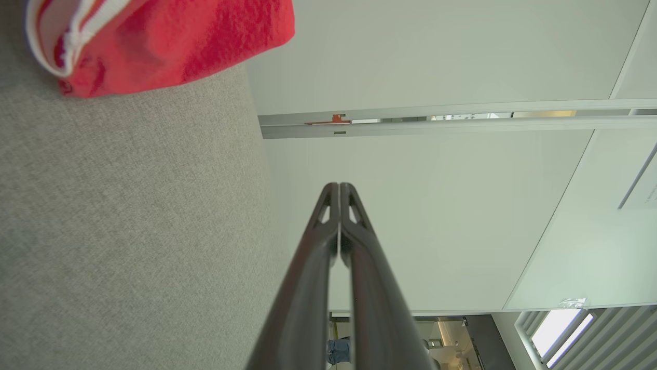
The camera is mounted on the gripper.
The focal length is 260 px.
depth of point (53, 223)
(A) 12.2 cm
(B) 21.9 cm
A
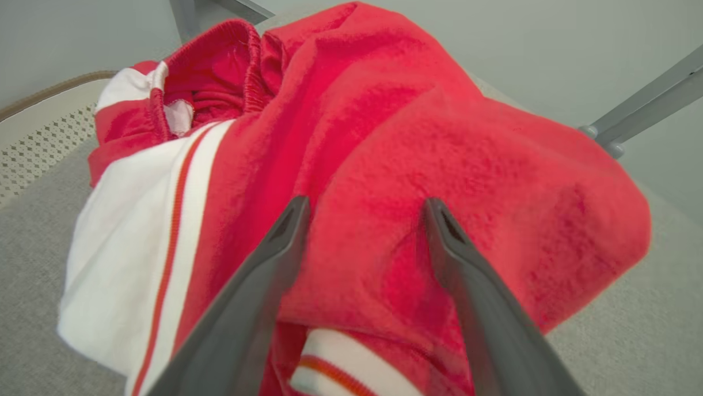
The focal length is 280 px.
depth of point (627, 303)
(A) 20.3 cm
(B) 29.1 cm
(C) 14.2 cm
A
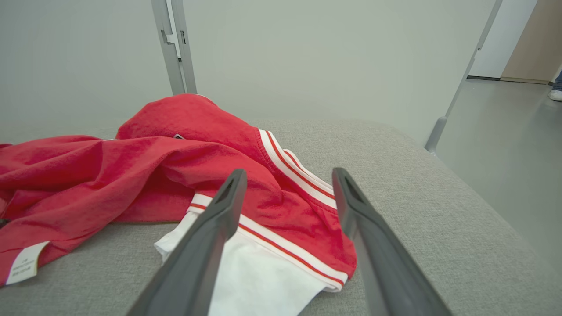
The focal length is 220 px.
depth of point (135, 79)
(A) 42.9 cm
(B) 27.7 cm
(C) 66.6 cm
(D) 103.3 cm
C
